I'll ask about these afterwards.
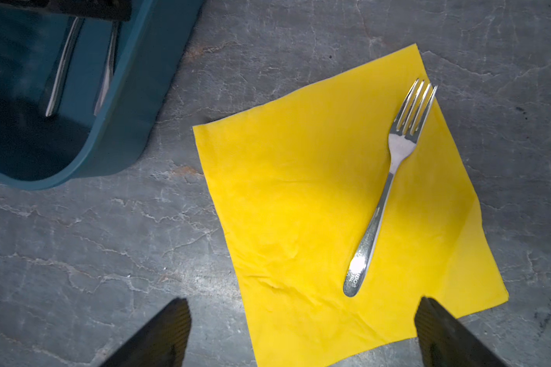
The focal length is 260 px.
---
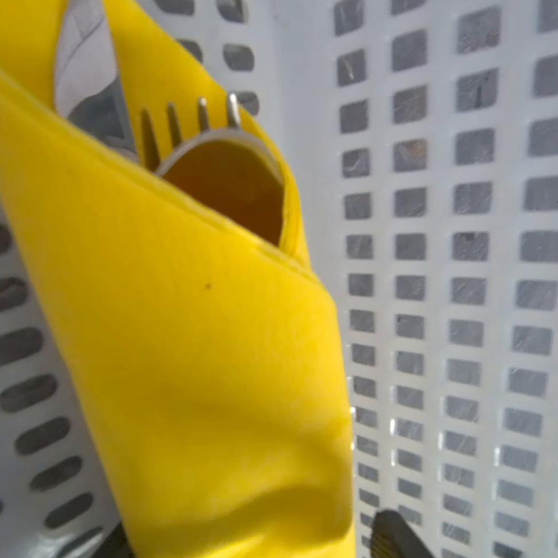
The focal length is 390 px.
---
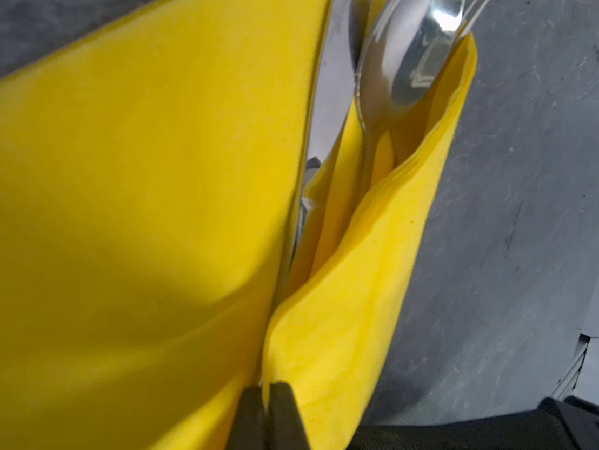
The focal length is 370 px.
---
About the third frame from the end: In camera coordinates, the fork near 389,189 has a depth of 206 mm.
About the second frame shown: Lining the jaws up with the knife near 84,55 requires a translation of 26 mm to the left and 95 mm up.
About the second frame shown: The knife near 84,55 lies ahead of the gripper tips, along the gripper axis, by 12 mm.
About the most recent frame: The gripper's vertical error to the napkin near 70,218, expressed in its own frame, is 54 mm up.
